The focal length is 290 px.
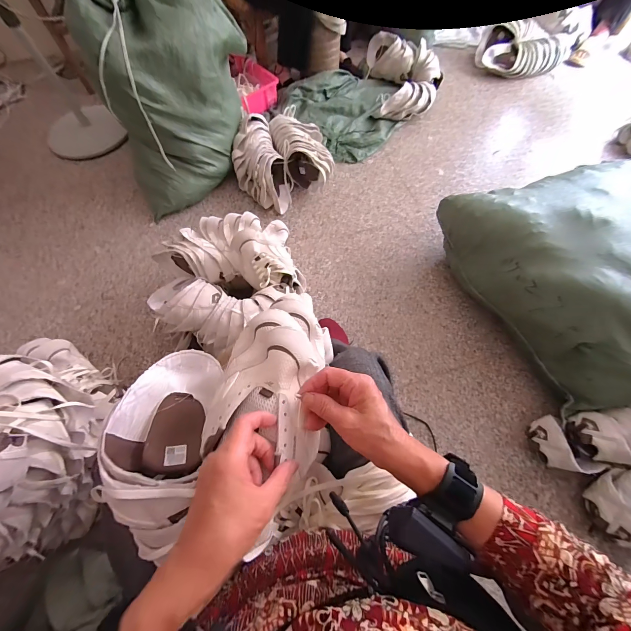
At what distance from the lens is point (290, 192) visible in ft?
4.059

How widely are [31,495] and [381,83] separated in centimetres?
206.2

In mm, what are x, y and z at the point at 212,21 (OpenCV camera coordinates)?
(-307, -873, 868)

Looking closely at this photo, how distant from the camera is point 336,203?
47.40 inches

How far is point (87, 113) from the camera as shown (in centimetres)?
125.0

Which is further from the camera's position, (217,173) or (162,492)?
(217,173)

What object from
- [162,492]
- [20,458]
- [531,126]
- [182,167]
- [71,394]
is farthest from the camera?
[531,126]

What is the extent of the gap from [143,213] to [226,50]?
0.645 meters

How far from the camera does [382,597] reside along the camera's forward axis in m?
0.264

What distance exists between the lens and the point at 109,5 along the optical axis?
0.790 metres

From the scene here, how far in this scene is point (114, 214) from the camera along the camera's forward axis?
45.84 inches

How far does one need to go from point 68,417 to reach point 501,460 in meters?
1.049

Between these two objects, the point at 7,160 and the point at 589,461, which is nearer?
the point at 589,461

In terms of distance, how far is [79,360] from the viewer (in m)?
0.755

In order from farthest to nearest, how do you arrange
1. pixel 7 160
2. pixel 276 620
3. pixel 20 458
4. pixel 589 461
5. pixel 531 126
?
pixel 531 126 > pixel 7 160 > pixel 589 461 > pixel 20 458 > pixel 276 620

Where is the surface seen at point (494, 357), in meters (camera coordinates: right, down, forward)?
(0.587, 0.137, 0.958)

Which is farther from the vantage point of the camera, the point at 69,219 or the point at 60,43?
the point at 60,43

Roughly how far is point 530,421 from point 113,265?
1.468 metres

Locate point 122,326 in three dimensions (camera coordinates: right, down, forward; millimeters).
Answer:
(-638, 37, 963)

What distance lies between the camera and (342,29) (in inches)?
51.07

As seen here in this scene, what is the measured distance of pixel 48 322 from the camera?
96.8cm

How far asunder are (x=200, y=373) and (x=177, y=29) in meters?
0.963

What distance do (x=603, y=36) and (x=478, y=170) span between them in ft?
4.656
